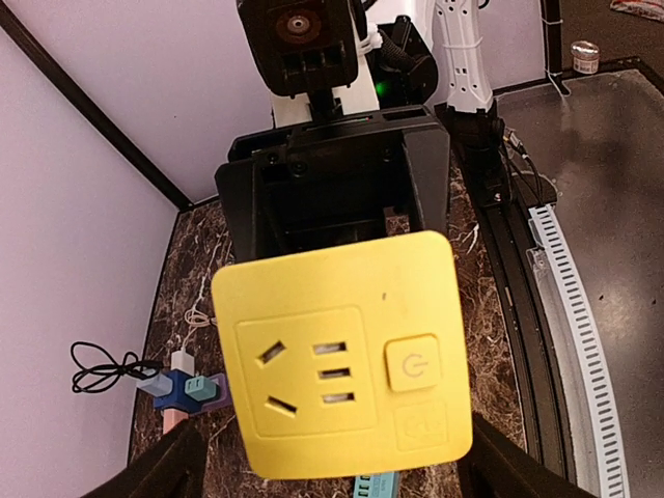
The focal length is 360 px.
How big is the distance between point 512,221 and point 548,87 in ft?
1.252

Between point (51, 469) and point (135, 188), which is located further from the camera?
point (135, 188)

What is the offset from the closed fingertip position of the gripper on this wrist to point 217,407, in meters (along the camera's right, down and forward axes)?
(-0.182, 0.211, 0.454)

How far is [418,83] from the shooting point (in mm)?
237

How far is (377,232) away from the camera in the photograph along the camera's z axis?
17.8 cm

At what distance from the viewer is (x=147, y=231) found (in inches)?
33.25

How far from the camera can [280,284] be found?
8.2cm

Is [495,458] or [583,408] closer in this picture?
[495,458]

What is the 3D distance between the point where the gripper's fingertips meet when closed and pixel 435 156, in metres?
0.106

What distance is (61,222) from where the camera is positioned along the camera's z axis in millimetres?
607

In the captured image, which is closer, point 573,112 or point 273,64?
point 273,64

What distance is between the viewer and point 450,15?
0.368 m

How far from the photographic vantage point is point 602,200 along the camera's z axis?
0.452 meters

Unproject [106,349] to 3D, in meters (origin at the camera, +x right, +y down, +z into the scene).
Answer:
(-0.461, 0.209, 0.640)

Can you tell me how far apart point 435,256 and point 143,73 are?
0.817m

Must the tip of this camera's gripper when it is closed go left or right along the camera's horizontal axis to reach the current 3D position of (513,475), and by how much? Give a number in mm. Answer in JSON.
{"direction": "right", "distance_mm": 38}

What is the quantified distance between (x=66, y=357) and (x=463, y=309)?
71.3 centimetres

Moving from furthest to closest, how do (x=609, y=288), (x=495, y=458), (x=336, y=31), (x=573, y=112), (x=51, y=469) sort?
(x=573, y=112)
(x=51, y=469)
(x=609, y=288)
(x=336, y=31)
(x=495, y=458)

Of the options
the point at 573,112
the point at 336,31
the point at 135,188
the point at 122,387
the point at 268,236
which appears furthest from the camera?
the point at 135,188

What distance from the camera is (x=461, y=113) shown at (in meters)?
0.473

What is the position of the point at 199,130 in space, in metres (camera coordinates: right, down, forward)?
(-0.300, -0.291, 0.795)

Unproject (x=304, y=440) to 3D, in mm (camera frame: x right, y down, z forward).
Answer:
(-5, 48, 82)

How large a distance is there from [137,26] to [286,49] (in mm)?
695

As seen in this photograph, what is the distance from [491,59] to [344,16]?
71.0cm

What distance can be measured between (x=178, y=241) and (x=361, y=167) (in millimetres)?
800

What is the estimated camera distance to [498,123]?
468mm

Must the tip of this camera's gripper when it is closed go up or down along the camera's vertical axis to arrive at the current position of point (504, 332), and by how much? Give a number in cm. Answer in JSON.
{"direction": "down", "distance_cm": 5.8}
